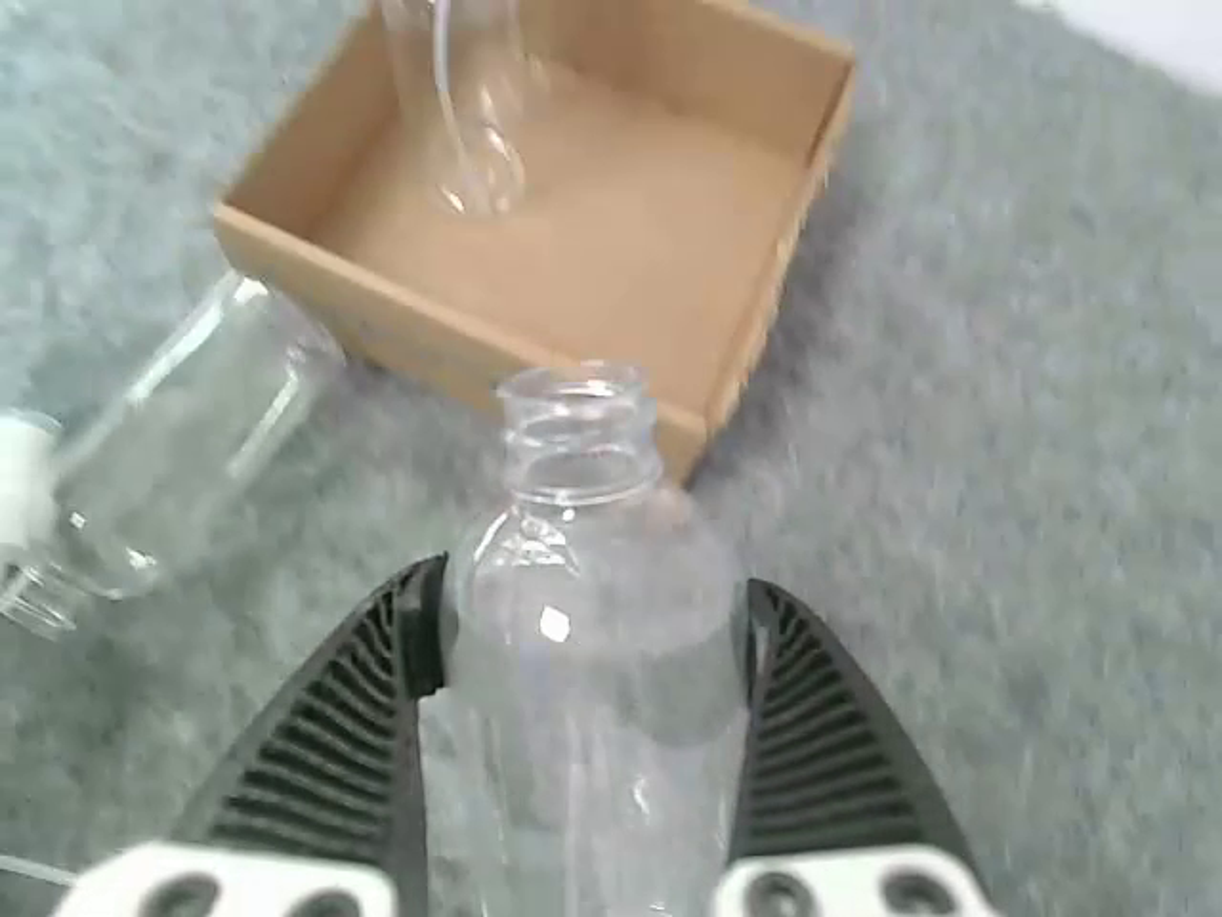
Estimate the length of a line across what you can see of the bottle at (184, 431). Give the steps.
True size: about 13.1 cm
Endpoints: (36, 632), (283, 299)
Size in the image = sqrt((283 - 36)^2 + (632 - 299)^2) = 415 px
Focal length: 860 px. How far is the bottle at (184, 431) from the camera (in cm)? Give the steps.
Depth = focal length * true size / size in the image = 860 * 13.1 / 415 = 27.1 cm
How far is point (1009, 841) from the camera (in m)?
0.26
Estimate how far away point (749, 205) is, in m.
0.36
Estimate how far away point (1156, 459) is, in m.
0.33
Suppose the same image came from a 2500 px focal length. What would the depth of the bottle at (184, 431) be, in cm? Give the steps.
Depth = focal length * true size / size in the image = 2500 * 13.1 / 415 = 78.9 cm
